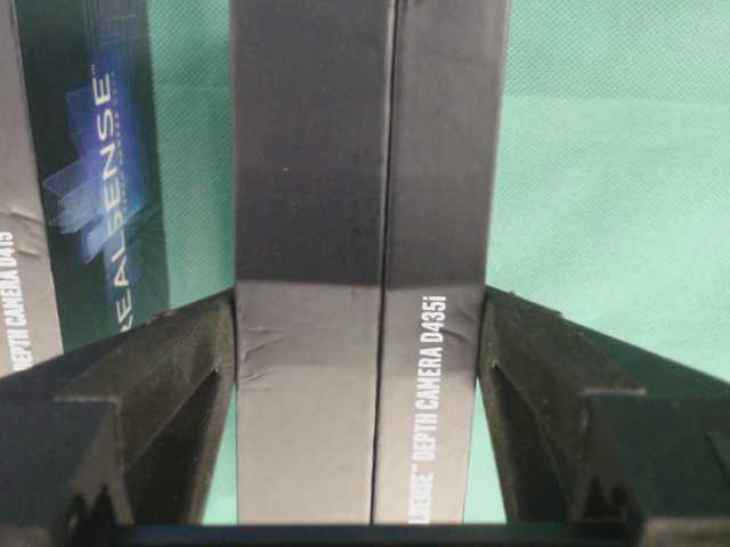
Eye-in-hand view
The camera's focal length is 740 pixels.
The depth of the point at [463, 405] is 15 centimeters.
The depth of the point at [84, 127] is 19 centimeters.
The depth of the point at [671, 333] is 27 centimeters.
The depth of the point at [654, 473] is 8 centimeters.
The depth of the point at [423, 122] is 13 centimeters.
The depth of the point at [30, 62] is 16 centimeters.
